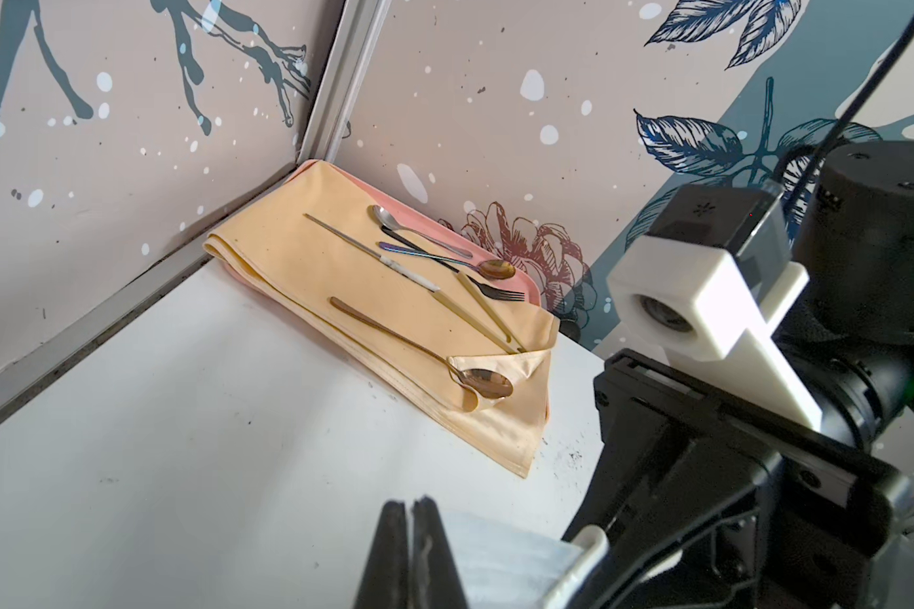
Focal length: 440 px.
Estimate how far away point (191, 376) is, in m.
0.35
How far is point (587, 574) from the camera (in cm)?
14.4
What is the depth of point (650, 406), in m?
0.19
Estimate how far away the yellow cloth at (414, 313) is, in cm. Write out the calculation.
True size ~ 39.1 cm
Edges: (253, 204), (548, 404)
Size in the image = sqrt((548 - 253)**2 + (404 - 204)**2) = 356 px
Depth = focal length * true size / size in the image = 440 * 39.1 / 356 = 48.3 cm
